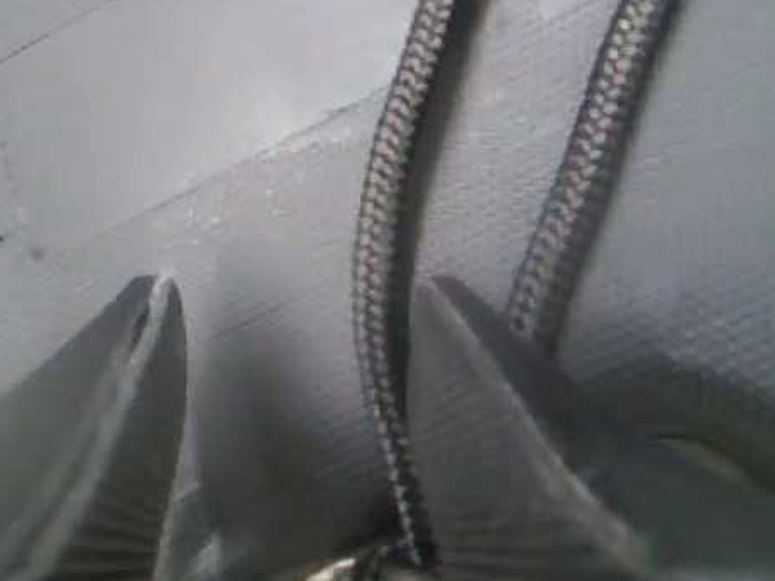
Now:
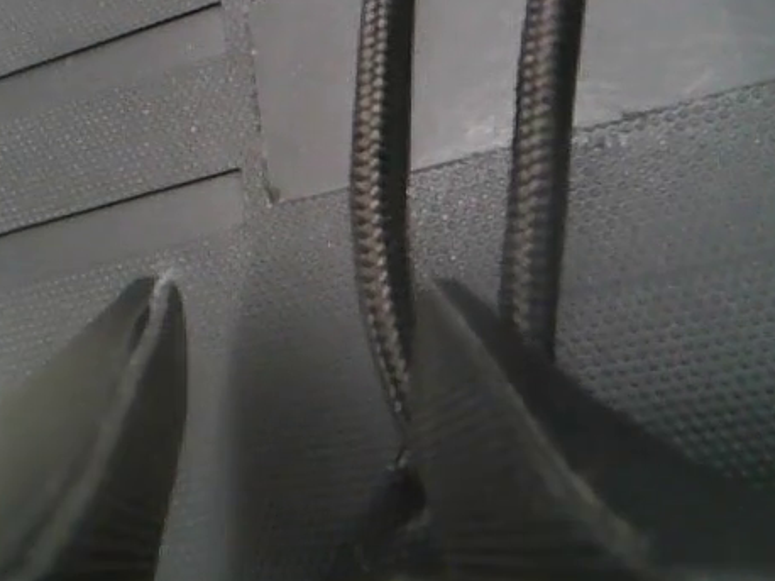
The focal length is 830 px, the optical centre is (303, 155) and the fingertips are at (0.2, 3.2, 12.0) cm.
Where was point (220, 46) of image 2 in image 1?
out of view
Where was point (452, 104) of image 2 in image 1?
[185, 133]
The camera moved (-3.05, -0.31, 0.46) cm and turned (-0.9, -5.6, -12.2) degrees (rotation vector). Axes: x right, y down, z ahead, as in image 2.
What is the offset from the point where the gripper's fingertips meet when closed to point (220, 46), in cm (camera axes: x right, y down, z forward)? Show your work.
Match in image 1: out of view, so can't triangulate
Estimated depth ≈ 15.4 cm
Right of the camera = (x - centre x) * depth / focal length = (220 - 303) * 15.4 / 830 = -1.5 cm
Down from the camera = (y - centre y) * depth / focal length = (46 - 155) * 15.4 / 830 = -2.0 cm
Offset = (right, down, depth) - fingertips = (-1.5, -2.0, 15.4) - (0.2, 3.2, 12.0) = (-1.7, -5.2, 3.4) cm
If I closed now, would that point be between the fingertips? no
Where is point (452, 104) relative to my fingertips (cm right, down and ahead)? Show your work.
Match in image 1: (185, 133)
Lens distortion: small
Without the rotation = (185, 133) rotated by (0.9, 5.6, 12.2) degrees = (275, 105)
Disparity in x = 275 - 452 = -177 px
Pixels from centre = 275 - 303 = -28 px
Depth = (focal length * move right - pixels from centre * move ahead) / disparity = (830 * (-3.05) - (-28) * 0.46) / (-177) = (-2531.5 - (-12.88)) / (-177) = -2518.62 / (-177) = 14.2 cm
Right of the camera = (x - centre x) * depth / focal length = (452 - 303) * 14.2 / 830 = 2.5 cm
Down from the camera = (y - centre y) * depth / focal length = (104 - 155) * 14.2 / 830 = -0.9 cm
Offset = (right, down, depth) - fingertips = (2.5, -0.9, 14.2) - (0.2, 3.2, 12.0) = (2.3, -4.1, 2.2) cm
If I closed now, would that point be between the fingertips? no
